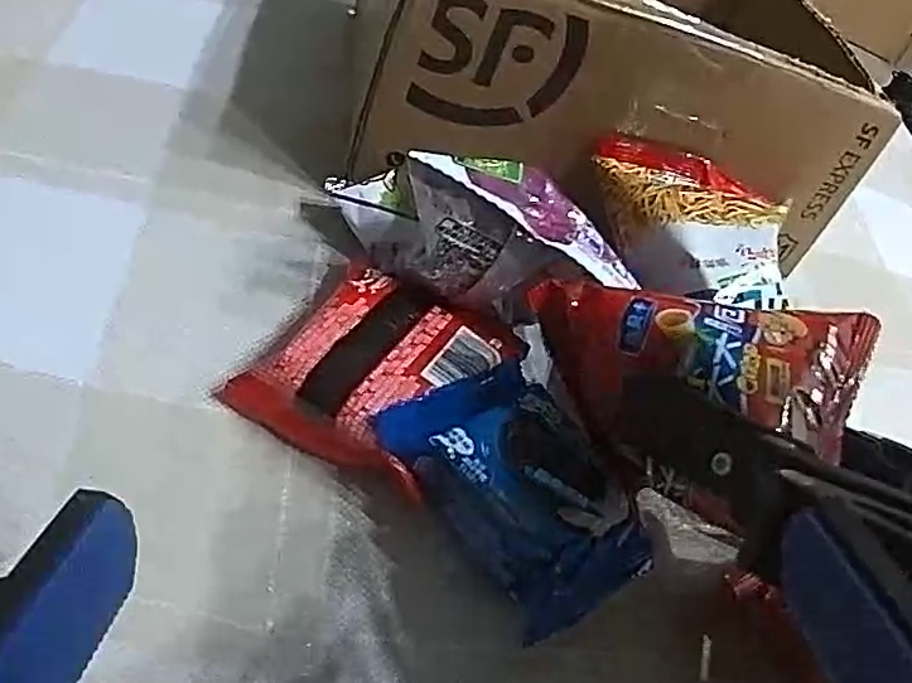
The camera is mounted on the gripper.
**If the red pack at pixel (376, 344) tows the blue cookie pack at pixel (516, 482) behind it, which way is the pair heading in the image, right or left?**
left

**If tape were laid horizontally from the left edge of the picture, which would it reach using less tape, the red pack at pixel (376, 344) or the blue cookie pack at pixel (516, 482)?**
the red pack

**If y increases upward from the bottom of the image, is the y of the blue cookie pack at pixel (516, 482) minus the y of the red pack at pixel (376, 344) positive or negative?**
negative

